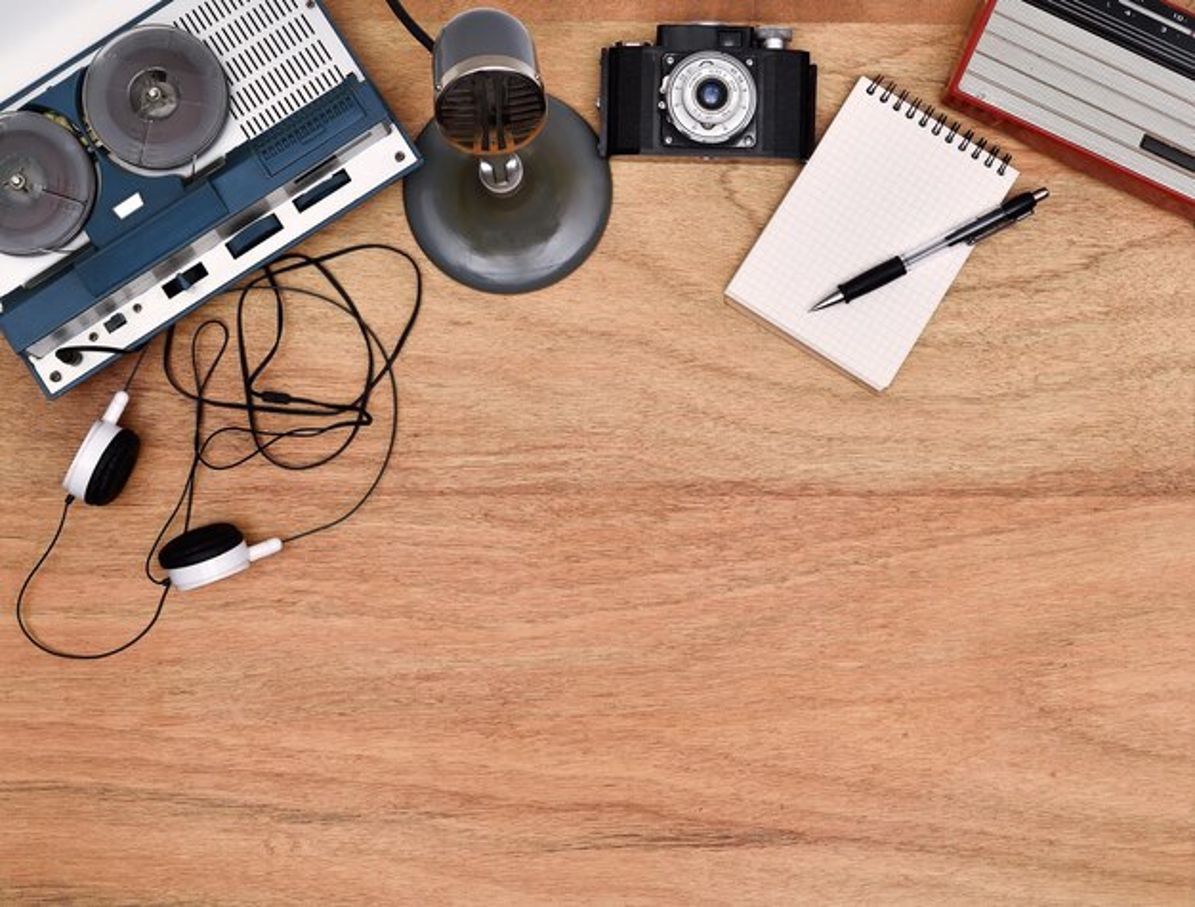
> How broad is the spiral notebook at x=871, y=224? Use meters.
about 0.099 meters
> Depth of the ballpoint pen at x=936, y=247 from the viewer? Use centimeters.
about 93.7 centimeters
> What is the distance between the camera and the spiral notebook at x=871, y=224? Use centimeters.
about 94.3 centimeters
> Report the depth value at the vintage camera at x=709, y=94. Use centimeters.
about 92.9 centimeters
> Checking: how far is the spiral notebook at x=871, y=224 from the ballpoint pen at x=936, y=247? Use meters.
about 0.037 meters
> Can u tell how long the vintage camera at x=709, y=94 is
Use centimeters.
about 11.5 centimeters
